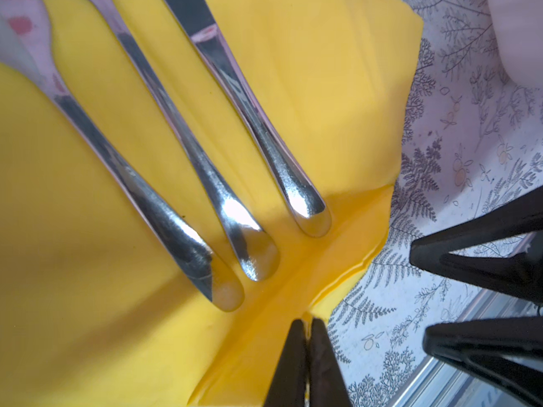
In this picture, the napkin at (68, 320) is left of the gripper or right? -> left
